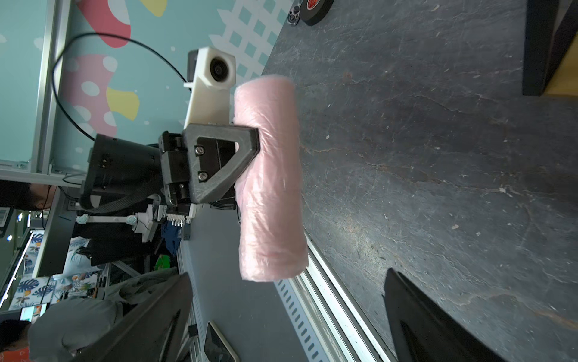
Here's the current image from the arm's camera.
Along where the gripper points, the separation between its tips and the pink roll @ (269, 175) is 0.063 m.
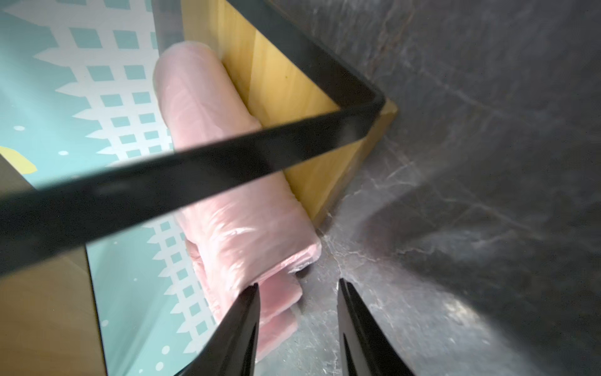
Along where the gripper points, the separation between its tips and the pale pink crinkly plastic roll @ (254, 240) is 0.010 m.
